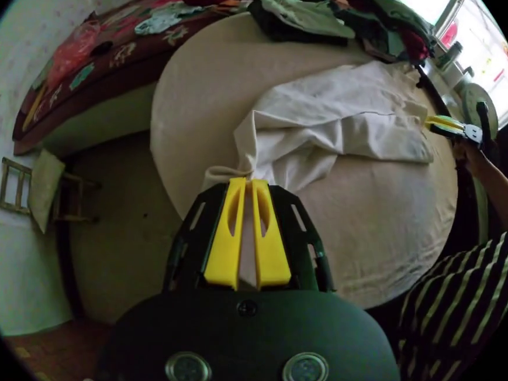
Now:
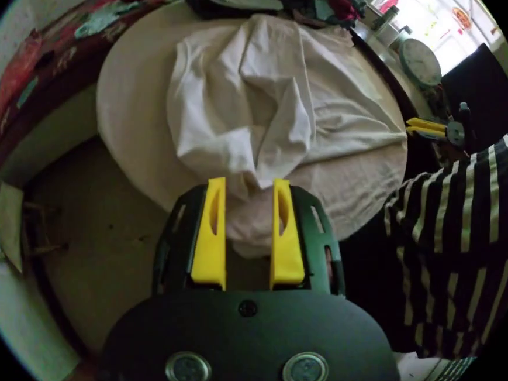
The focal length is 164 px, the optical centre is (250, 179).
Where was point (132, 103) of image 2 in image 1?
[189, 126]
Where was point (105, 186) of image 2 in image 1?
[148, 177]
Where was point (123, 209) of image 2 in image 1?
[162, 202]
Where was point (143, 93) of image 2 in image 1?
[202, 117]
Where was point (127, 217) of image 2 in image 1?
[163, 210]
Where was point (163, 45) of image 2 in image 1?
[228, 62]
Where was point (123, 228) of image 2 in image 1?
[157, 219]
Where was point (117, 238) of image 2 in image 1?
[150, 227]
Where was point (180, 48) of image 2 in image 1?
[246, 70]
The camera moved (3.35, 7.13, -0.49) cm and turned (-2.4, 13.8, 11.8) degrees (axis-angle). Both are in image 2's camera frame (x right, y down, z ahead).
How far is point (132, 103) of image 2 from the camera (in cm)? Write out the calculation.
Match in image 1: (189, 126)
Lens distortion: too large to triangulate
Depth: about 25.9 cm
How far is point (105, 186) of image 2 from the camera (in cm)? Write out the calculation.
Match in image 1: (148, 177)
Lens distortion: too large to triangulate
Depth: about 88.7 cm
